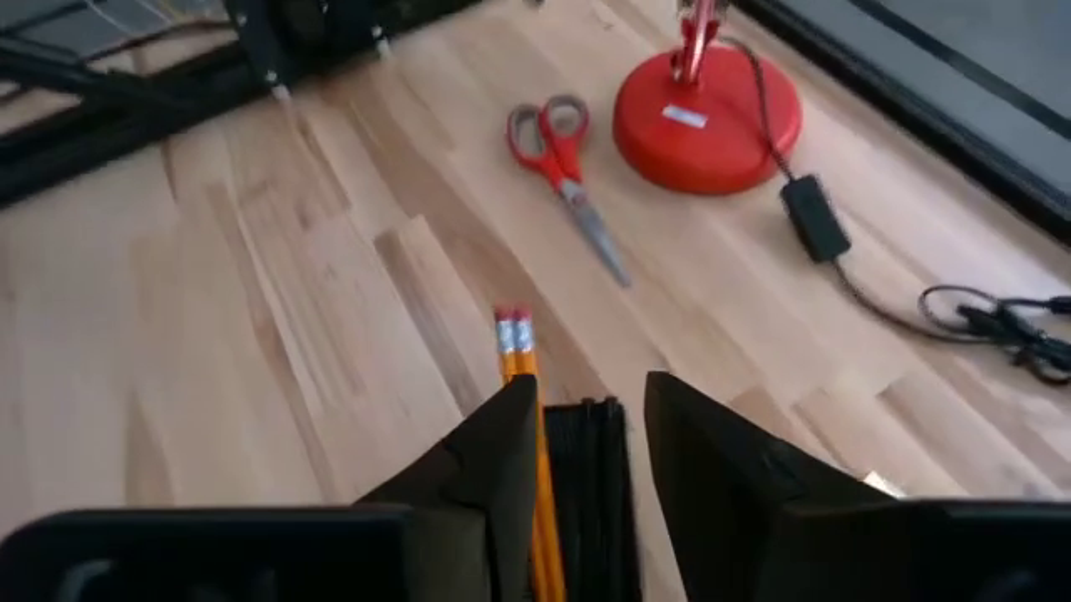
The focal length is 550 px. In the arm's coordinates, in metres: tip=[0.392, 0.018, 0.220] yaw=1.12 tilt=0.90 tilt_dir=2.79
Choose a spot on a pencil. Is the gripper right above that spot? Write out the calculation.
Pencil: pixel (522, 331)
Going straight down, the gripper lands at: (613, 518)
Gap right in the image: about -0.032 m
Gap up in the image: about 0.067 m
Image right, in the arm's axes = (cos(yaw), sin(yaw)) = (cos(1.12), sin(1.12)) = (0.436, 0.900)
Image up, in the arm's axes = (-sin(yaw), cos(yaw)) = (-0.900, 0.436)
Move = gap right * image right + gap up * image up = -0.032 * (0.436, 0.900) + 0.067 * (-0.900, 0.436) = (-0.074, 0.000) m
Target = tip + move = (0.392, 0.018) + (-0.074, 0.000) = (0.318, 0.018) m
Length of the move = sqrt((-0.074)^2 + 0.000^2) = 0.074 m
Lined up (within 0.02 m)? 0.074 >= 0.02, so no
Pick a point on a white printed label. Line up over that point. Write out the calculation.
White printed label: pixel (681, 116)
Going straight down, the gripper lands at: (613, 518)
Gap right in the image: about 0.072 m
Gap up in the image: about 0.305 m
Image right, in the arm's axes = (cos(yaw), sin(yaw)) = (cos(1.12), sin(1.12)) = (0.436, 0.900)
Image up, in the arm's axes = (-sin(yaw), cos(yaw)) = (-0.900, 0.436)
Move = gap right * image right + gap up * image up = 0.072 * (0.436, 0.900) + 0.305 * (-0.900, 0.436) = (-0.243, 0.198) m
Target = tip + move = (0.392, 0.018) + (-0.243, 0.198) = (0.149, 0.216) m
Length of the move = sqrt((-0.243)^2 + 0.198^2) = 0.313 m
Already lined up (within 0.02 m)? 0.313 >= 0.02, so no
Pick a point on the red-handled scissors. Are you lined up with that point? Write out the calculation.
Red-handled scissors: pixel (544, 131)
Going straight down, the gripper lands at: (613, 518)
Gap right in the image: about -0.038 m
Gap up in the image: about 0.316 m
Image right, in the arm's axes = (cos(yaw), sin(yaw)) = (cos(1.12), sin(1.12)) = (0.436, 0.900)
Image up, in the arm's axes = (-sin(yaw), cos(yaw)) = (-0.900, 0.436)
Move = gap right * image right + gap up * image up = -0.038 * (0.436, 0.900) + 0.316 * (-0.900, 0.436) = (-0.301, 0.104) m
Target = tip + move = (0.392, 0.018) + (-0.301, 0.104) = (0.091, 0.122) m
Length of the move = sqrt((-0.301)^2 + 0.104^2) = 0.318 m
Lined up (within 0.02 m)? 0.318 >= 0.02, so no
